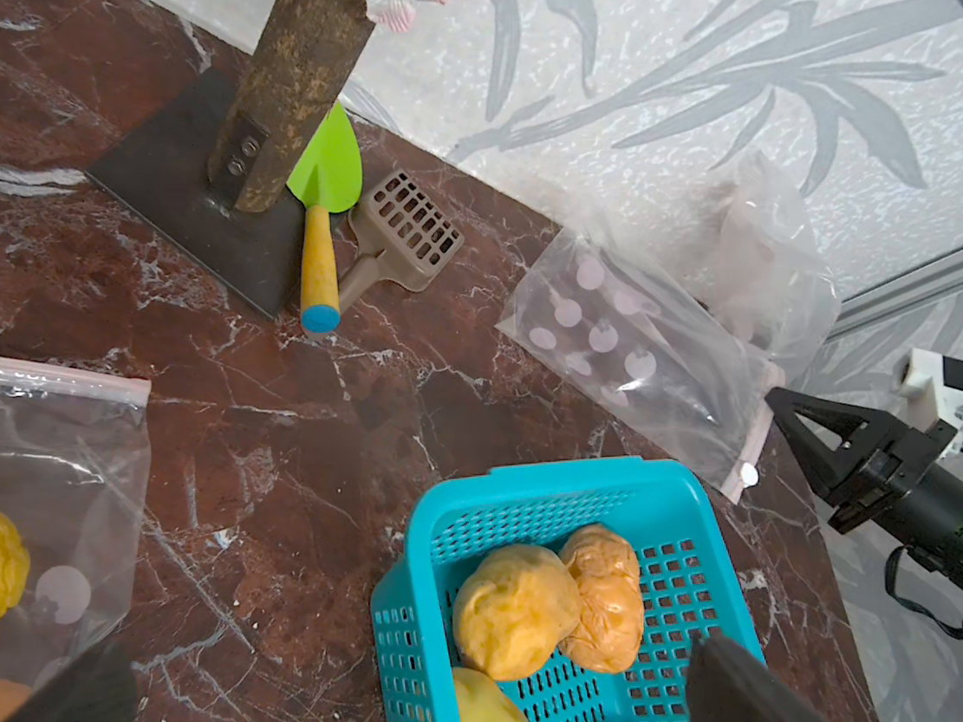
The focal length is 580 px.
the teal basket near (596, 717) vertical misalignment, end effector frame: down by 32.5 centimetres
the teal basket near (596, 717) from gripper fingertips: 40.2 centimetres
